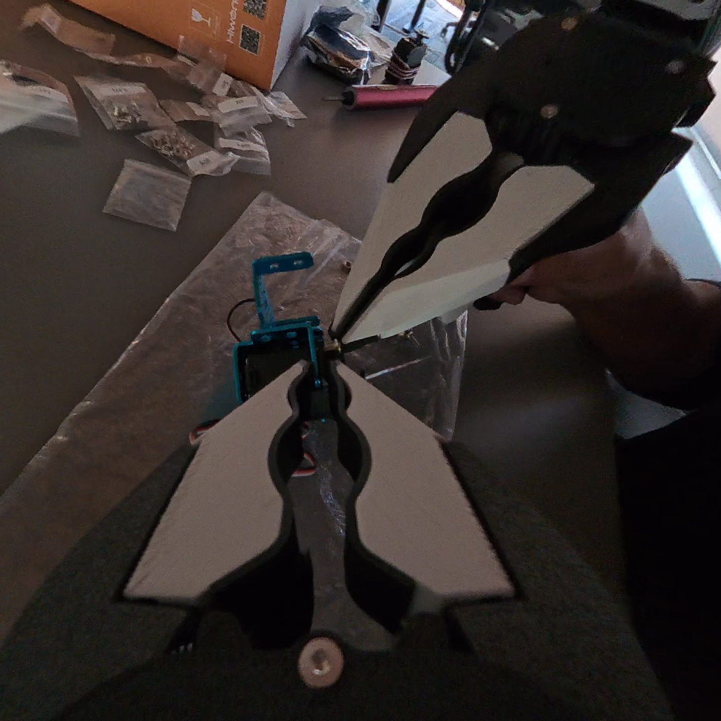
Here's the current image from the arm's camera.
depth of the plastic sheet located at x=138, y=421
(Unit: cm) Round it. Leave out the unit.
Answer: 17
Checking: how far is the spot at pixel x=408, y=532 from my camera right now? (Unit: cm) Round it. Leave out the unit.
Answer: 7
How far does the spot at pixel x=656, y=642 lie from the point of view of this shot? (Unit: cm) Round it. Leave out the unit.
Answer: 20
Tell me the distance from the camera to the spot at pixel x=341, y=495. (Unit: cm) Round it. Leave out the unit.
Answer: 18
